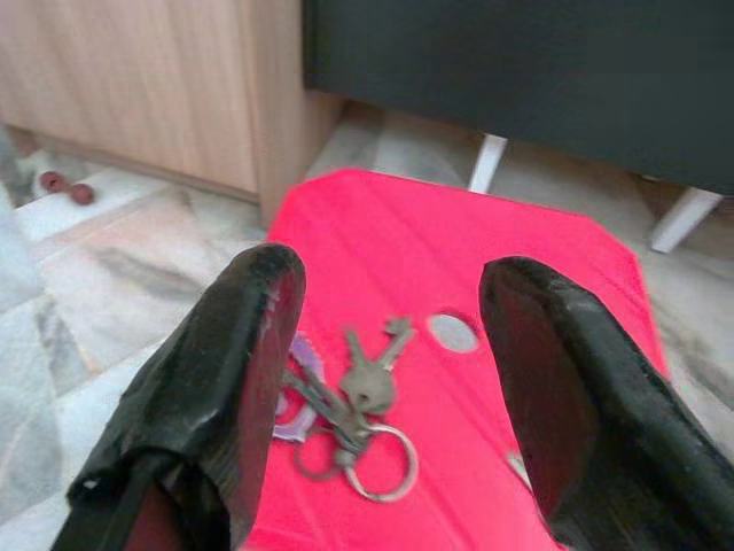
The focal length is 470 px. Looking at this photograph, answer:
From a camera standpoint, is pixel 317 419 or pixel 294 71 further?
pixel 294 71

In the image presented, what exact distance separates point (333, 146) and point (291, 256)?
1062mm

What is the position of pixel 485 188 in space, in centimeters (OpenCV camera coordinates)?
(26.1, -17.5, 100.7)

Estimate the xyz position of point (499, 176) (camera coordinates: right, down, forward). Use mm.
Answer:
(319, -222, 1103)

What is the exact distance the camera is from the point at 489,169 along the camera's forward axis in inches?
38.10

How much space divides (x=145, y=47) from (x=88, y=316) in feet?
1.425

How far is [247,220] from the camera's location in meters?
0.926

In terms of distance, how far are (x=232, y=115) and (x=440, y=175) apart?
52.7cm

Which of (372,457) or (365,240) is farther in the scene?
(365,240)

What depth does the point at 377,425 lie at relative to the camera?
0.744 feet

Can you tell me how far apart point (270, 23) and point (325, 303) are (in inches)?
21.35

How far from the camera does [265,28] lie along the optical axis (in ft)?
2.137

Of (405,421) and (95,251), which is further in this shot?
(95,251)

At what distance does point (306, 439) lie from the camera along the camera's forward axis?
0.231m

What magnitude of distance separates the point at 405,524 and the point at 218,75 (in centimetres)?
65.4

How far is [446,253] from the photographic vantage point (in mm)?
314

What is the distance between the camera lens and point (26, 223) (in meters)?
0.871

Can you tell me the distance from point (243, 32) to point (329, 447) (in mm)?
574

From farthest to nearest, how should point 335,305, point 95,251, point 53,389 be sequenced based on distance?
point 95,251 → point 53,389 → point 335,305

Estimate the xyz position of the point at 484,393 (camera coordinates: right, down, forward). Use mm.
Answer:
(63, 66, 246)

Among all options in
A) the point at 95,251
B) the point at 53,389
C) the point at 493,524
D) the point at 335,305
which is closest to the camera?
the point at 493,524

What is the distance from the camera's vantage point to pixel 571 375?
64 millimetres

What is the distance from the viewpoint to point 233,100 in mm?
699
